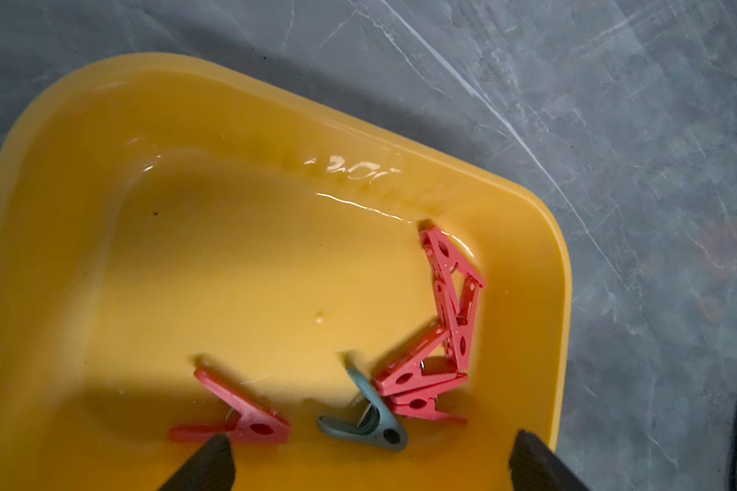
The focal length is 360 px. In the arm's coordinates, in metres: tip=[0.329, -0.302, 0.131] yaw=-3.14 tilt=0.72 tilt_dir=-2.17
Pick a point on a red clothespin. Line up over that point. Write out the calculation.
Red clothespin: at (255, 425)
Spot straight below the gripper: (288, 368)
Error right in the image ≈ -0.017 m
Error up in the image ≈ -0.024 m
Image right, in the arm's axes = (cos(yaw), sin(yaw)) = (cos(-3.14), sin(-3.14)) = (-1.000, -0.002)
Image up, in the arm's axes = (-sin(yaw), cos(yaw)) = (0.002, -1.000)
Move = error right · image right + error up · image up = -0.017 · (-1.000, -0.002) + (-0.024) · (0.002, -1.000) = (0.017, 0.024) m
Target = tip + move = (0.329, -0.302) + (0.017, 0.024) = (0.346, -0.278) m
Length of the move = √(0.017² + 0.024²) = 0.029 m
Lined up to begin with (within 0.02 m)? 0.029 ≥ 0.02, so no
